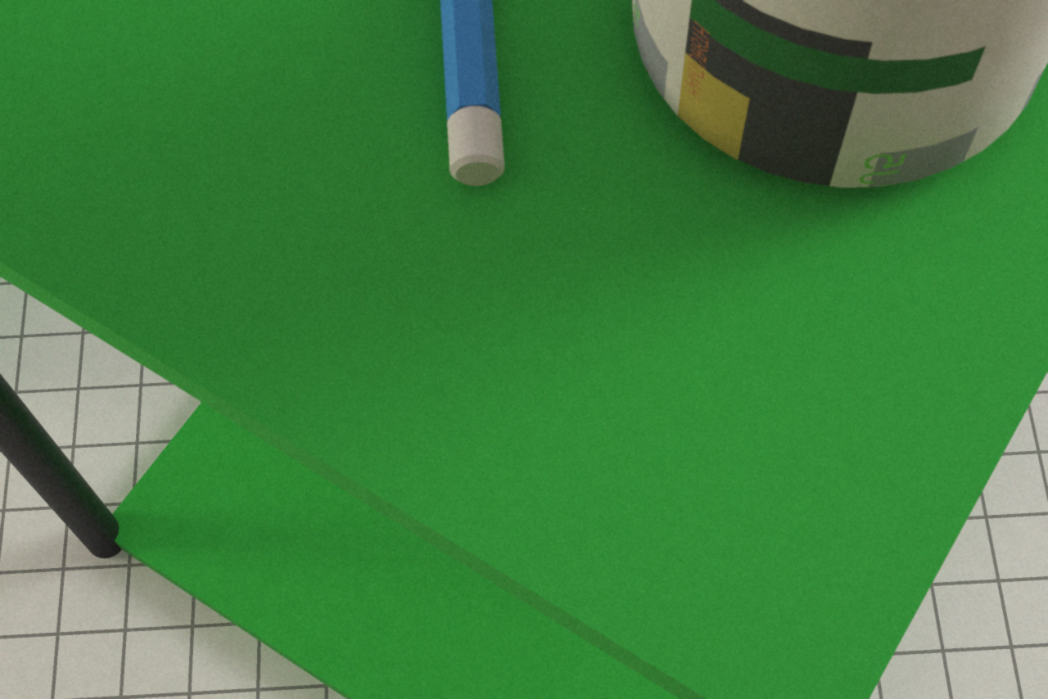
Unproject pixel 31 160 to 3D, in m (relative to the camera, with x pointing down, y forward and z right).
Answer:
(-0.036, 0.291, -0.095)

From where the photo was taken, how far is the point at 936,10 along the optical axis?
23.1cm

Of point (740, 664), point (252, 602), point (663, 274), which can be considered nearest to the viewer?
point (740, 664)

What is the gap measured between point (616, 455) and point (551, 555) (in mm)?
21

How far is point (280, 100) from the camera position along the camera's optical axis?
29.6 centimetres

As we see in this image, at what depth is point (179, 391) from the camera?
1.868 feet

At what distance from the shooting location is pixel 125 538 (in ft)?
1.75

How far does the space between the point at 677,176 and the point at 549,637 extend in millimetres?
265

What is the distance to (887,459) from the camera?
10.25 inches

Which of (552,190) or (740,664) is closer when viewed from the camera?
(740,664)

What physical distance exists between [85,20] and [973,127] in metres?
0.17

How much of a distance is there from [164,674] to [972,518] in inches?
11.40

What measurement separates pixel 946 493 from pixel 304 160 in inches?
5.24

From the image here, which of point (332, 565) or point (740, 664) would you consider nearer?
point (740, 664)

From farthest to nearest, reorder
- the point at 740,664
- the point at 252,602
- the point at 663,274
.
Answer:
the point at 252,602 → the point at 663,274 → the point at 740,664

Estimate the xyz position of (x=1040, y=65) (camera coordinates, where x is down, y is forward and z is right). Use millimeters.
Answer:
(-50, 266, 91)

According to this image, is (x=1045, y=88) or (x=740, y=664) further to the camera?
(x=1045, y=88)

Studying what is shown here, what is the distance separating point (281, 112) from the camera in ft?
0.97

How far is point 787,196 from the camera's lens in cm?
28.4

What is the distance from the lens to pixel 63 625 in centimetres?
53.1

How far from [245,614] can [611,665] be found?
12.7 centimetres

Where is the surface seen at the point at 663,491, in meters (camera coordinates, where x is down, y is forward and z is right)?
(0.024, 0.259, 0.024)

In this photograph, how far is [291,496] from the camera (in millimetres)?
539
